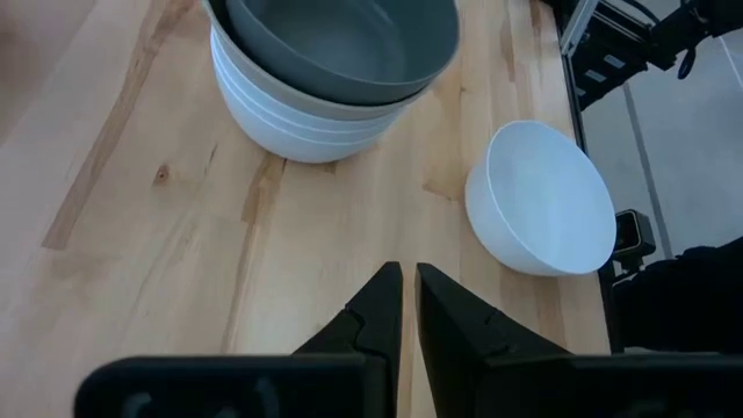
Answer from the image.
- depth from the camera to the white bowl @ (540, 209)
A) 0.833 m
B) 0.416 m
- B
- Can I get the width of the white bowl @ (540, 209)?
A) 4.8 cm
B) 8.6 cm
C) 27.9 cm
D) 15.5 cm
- D
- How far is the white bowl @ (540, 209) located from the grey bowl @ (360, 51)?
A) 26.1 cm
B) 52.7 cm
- A
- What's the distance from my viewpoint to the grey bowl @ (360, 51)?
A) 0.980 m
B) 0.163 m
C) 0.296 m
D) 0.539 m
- C
